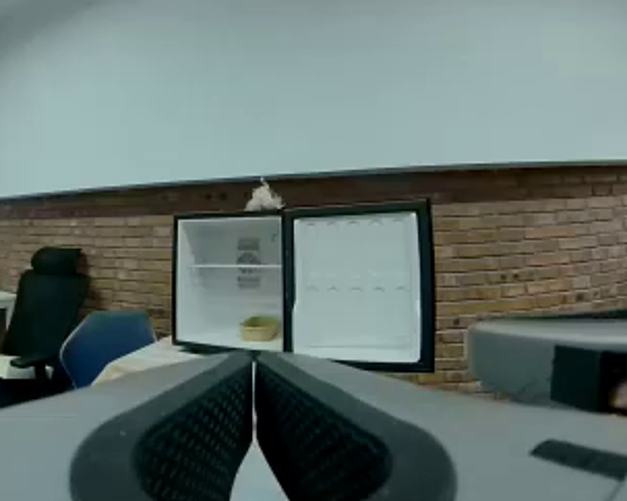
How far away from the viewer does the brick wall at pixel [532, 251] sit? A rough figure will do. 138 centimetres
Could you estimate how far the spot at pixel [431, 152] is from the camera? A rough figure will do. 129 centimetres
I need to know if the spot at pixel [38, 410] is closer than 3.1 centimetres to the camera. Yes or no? no
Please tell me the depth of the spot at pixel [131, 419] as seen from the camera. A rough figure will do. 6 centimetres
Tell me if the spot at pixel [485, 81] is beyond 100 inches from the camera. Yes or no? no
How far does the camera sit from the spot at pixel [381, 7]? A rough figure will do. 129 centimetres
